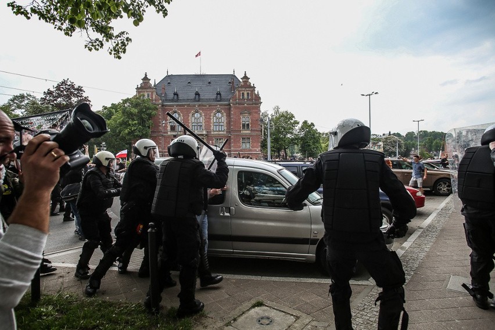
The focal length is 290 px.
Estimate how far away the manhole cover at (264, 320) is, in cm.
316.4
